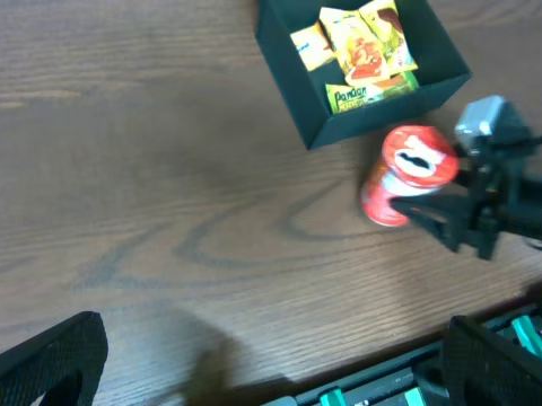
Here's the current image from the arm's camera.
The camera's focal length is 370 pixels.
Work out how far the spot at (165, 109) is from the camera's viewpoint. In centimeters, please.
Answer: 44.4
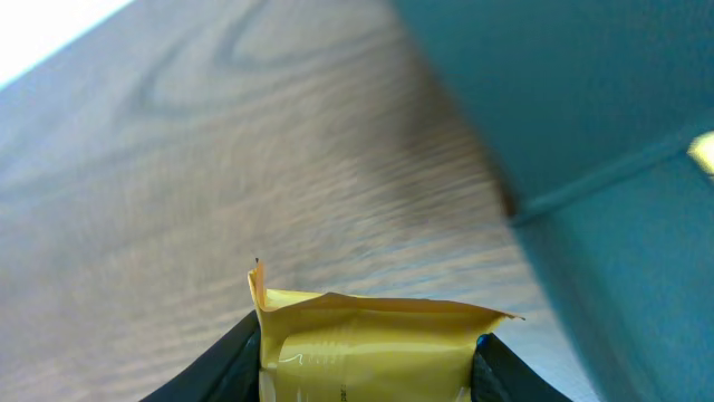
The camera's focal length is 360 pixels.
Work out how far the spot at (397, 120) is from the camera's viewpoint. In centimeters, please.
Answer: 23.4
